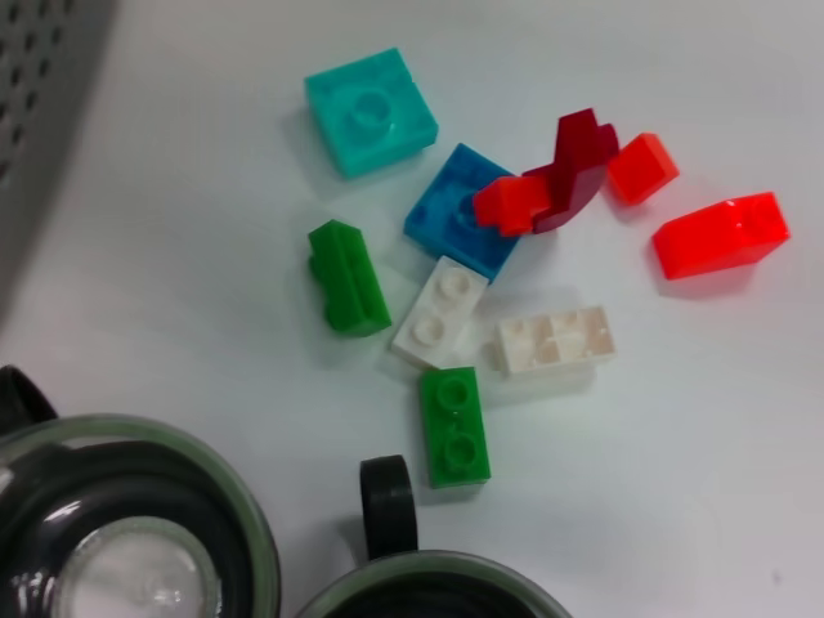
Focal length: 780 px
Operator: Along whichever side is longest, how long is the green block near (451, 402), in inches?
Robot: 1.2 in
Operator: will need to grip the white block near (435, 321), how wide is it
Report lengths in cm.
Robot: 1.5 cm
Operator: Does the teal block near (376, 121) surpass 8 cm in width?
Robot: no
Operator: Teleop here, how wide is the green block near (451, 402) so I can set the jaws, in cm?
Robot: 1.5 cm
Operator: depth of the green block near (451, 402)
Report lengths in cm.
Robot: 21.3 cm
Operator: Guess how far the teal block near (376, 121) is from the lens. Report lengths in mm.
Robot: 241 mm
